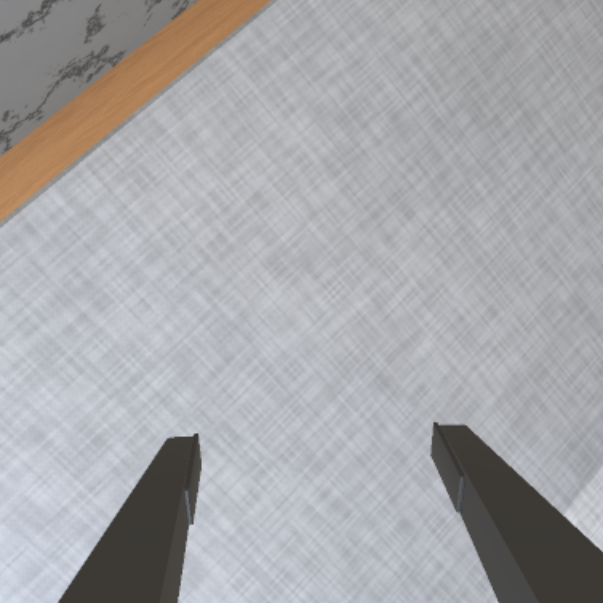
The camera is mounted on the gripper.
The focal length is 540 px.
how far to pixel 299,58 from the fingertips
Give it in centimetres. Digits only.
12.9
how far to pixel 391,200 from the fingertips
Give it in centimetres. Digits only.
9.9
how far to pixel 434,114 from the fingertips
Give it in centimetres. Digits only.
13.1
